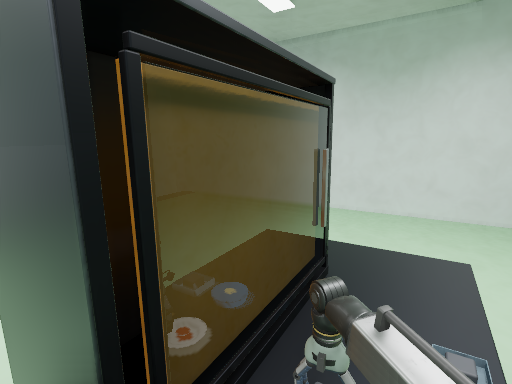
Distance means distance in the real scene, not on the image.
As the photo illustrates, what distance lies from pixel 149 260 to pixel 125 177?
0.511 metres

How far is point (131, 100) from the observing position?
1.482 feet

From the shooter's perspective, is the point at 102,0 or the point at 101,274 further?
the point at 102,0

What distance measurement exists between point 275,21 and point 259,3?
75.1 cm

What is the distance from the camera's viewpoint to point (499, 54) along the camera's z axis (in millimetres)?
4293

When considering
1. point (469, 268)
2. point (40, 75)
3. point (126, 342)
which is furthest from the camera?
point (469, 268)

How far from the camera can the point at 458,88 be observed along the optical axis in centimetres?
461.1

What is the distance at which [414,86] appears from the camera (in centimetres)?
491.3

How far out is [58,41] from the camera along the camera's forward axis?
0.373m

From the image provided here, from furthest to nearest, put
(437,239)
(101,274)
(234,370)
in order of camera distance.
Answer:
(437,239), (234,370), (101,274)

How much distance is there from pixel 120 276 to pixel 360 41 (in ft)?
18.838

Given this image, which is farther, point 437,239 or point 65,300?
point 437,239

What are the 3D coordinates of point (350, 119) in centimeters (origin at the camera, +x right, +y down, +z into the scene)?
(182.7, -140.2, 554.0)

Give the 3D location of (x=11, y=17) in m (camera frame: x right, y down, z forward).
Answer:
(-0.354, -0.253, 0.415)

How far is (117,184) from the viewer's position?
35.77 inches

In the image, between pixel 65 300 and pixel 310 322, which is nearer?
pixel 65 300

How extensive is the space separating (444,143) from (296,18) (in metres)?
3.277

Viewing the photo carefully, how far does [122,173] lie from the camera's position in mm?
920

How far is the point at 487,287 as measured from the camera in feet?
9.255

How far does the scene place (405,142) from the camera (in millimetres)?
5125

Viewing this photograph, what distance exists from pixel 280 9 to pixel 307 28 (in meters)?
1.096

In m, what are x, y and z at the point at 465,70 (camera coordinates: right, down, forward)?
(3.311, -1.920, 4.528)

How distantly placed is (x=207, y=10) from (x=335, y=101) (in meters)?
5.484
